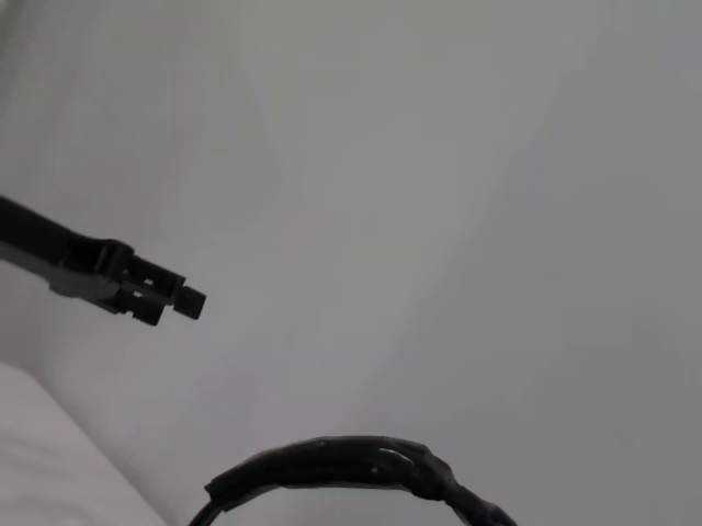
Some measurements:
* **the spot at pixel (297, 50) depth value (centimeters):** 68.2
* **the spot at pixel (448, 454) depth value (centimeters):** 46.7
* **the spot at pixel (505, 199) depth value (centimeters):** 50.6
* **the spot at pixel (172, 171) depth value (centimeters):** 74.3
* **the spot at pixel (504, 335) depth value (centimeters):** 47.5
